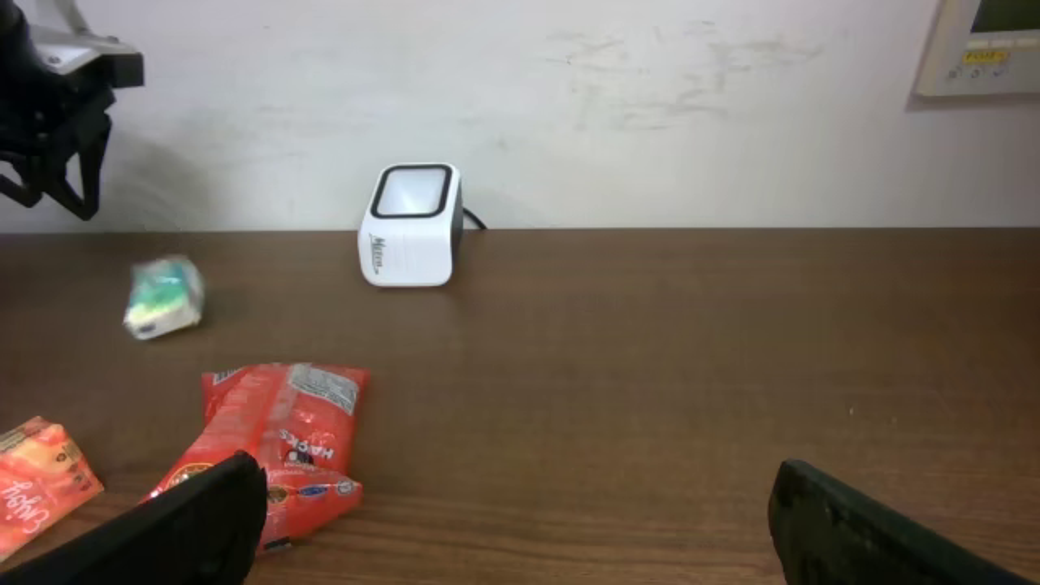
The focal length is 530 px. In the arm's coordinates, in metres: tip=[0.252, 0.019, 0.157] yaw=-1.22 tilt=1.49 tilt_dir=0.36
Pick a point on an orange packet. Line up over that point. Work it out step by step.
Orange packet: pixel (49, 481)
Spot straight below the gripper: below the picture
Gap right in the picture ≈ -0.262 m
Gap up in the picture ≈ 0.129 m
Picture right, in the arm's axes = (cos(yaw), sin(yaw)) = (cos(-1.22), sin(-1.22)) = (0.344, -0.939)
Picture up, in the arm's axes = (-sin(yaw), cos(yaw)) = (0.939, 0.344)
Move = gap right · picture right + gap up · picture up = -0.262 · (0.344, -0.939) + 0.129 · (0.939, 0.344) = (0.031, 0.290) m
Target = tip + move = (0.252, 0.019) + (0.031, 0.290) = (0.283, 0.309) m
Distance to move = √(0.031² + 0.290²) = 0.292 m
Lined up to begin with (within 0.02 m)? 0.292 ≥ 0.02, so no
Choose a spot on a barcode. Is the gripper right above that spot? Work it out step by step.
Barcode: pixel (312, 381)
Spot straight below the gripper: below the picture
Gap right in the picture ≈ -0.138 m
Gap up in the picture ≈ 0.197 m
Picture right, in the arm's axes = (cos(yaw), sin(yaw)) = (cos(-1.22), sin(-1.22)) = (0.344, -0.939)
Picture up, in the arm's axes = (-sin(yaw), cos(yaw)) = (0.939, 0.344)
Move = gap right · picture right + gap up · picture up = -0.138 · (0.344, -0.939) + 0.197 · (0.939, 0.344) = (0.138, 0.197) m
Target = tip + move = (0.252, 0.019) + (0.138, 0.197) = (0.390, 0.216) m
Distance to move = √(0.138² + 0.197²) = 0.241 m
Lined up (within 0.02 m)? 0.241 ≥ 0.02, so no
